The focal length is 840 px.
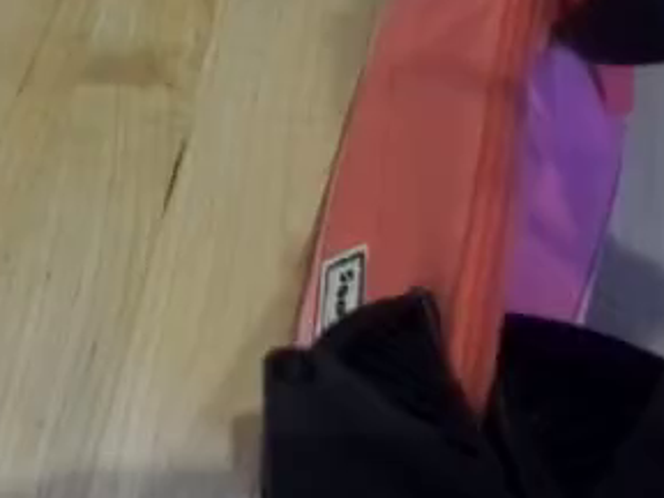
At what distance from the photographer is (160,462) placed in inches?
10.46

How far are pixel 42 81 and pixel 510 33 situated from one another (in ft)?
0.61

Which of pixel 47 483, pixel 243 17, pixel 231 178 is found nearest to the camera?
pixel 47 483

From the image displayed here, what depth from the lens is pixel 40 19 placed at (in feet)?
1.07

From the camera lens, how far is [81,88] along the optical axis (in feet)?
1.03

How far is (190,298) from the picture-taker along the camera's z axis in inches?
11.34

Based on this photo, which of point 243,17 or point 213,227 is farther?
point 243,17

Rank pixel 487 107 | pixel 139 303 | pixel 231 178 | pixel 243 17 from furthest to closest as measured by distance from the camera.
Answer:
1. pixel 243 17
2. pixel 231 178
3. pixel 139 303
4. pixel 487 107

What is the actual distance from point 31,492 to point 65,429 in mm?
22

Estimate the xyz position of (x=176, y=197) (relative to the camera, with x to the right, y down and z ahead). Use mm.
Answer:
(-57, -19, 302)

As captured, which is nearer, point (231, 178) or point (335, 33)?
point (231, 178)

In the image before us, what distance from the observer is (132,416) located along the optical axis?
0.27 m

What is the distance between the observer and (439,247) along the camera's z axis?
0.20 meters

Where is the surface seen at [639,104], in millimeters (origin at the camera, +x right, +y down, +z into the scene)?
(117, -55, 337)

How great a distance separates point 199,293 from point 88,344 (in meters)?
0.04

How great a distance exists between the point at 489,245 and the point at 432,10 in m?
0.08

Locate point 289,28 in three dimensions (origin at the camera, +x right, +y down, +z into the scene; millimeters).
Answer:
(-18, -87, 335)

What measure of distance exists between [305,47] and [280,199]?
0.221 ft

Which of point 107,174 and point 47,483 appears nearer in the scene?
point 47,483

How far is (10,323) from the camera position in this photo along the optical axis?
0.912ft

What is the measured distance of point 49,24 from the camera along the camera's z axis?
0.33 m

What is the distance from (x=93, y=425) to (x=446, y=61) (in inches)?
6.21

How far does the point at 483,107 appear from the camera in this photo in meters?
0.21
